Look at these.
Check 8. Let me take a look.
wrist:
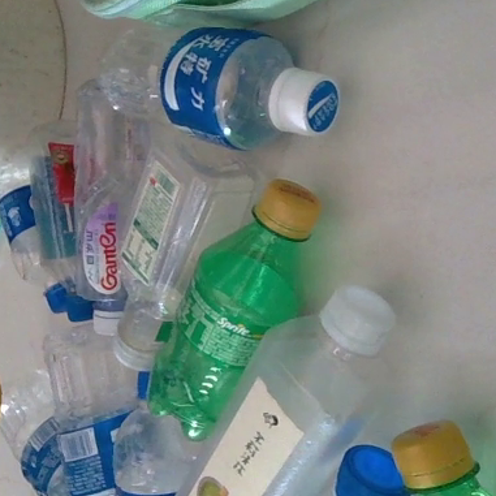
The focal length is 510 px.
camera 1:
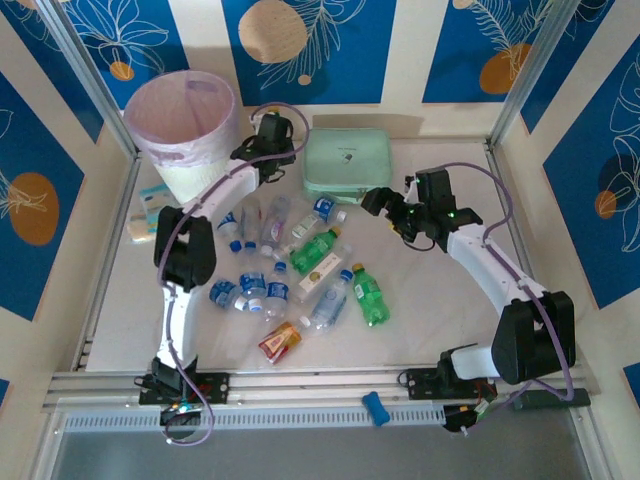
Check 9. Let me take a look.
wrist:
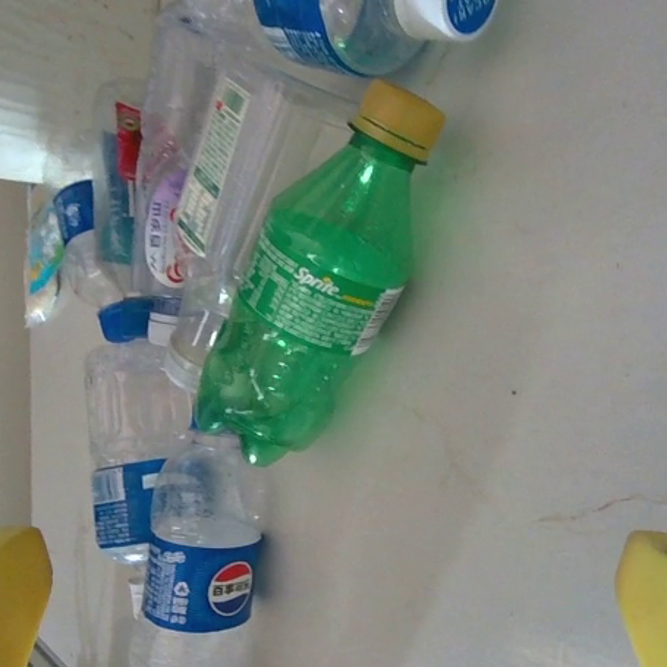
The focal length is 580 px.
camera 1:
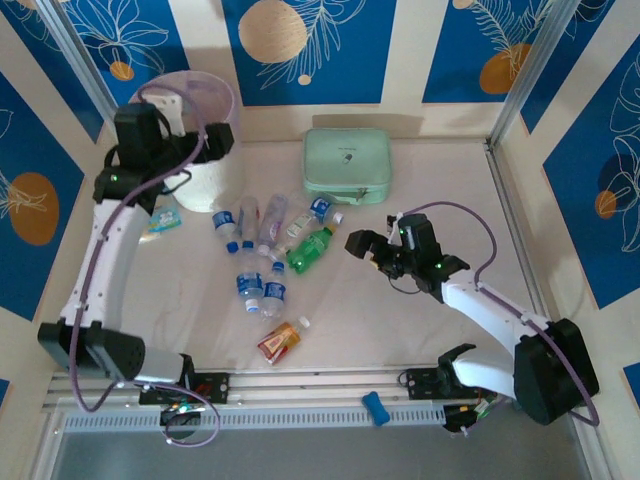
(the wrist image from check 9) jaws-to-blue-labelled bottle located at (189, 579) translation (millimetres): left by 67, down by 146, forward by 124
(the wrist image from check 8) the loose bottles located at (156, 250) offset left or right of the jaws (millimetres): left by 53
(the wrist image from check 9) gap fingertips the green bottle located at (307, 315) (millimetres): 124
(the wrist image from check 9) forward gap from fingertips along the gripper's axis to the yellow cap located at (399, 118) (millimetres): 137
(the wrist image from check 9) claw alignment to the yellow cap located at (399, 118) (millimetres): right by 22, up by 56
